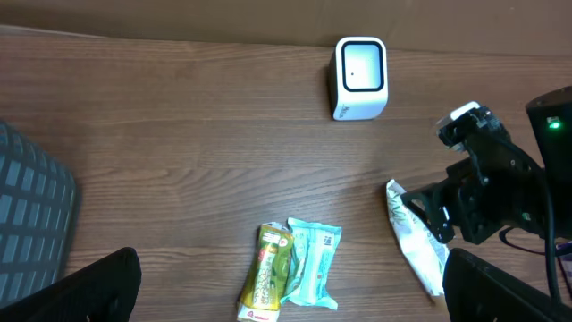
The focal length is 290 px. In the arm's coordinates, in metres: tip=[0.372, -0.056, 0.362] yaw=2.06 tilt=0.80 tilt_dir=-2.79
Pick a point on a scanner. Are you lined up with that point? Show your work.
Scanner: at (359, 78)
Where the gripper would land if lowered vertically: (253, 262)
Error right in the image ≈ 0.162 m
Error up in the image ≈ 0.292 m
Image right, in the arm's axes = (cos(yaw), sin(yaw)) = (cos(2.06), sin(2.06)) = (-0.470, 0.883)
Image up, in the arm's axes = (-sin(yaw), cos(yaw)) = (-0.883, -0.470)
Move = error right × image right + error up × image up = 0.162 × (-0.470, 0.883) + 0.292 × (-0.883, -0.470) = (-0.334, 0.006) m
Goal = tip + move = (0.372, -0.056) + (-0.334, 0.006) = (0.038, -0.050) m
Distance to move = √((-0.334)² + 0.006²) = 0.334 m
Lined up (within 0.02 m)? 0.334 ≥ 0.02, so no
